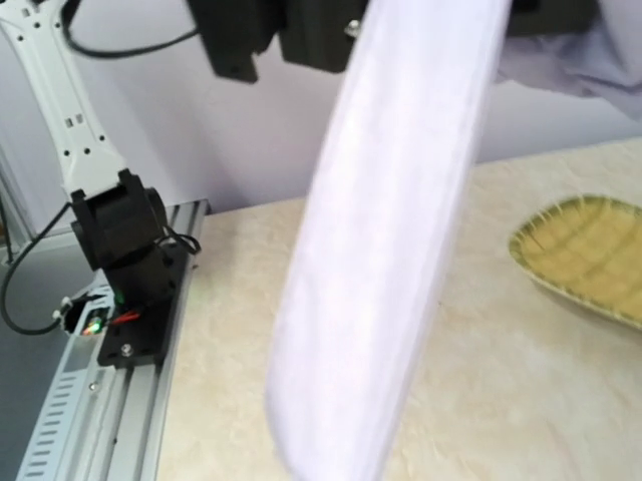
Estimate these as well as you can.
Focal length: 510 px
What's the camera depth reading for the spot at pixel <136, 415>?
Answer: 411 mm
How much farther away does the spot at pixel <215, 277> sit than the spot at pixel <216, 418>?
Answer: 164 mm
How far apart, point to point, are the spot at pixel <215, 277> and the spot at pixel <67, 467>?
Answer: 256 mm
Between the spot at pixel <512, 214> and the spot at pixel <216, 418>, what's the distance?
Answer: 390 mm
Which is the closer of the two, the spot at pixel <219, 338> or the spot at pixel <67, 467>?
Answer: The spot at pixel <67, 467>
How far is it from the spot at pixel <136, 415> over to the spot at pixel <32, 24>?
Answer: 345 mm
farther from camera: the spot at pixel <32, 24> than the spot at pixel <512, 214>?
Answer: No
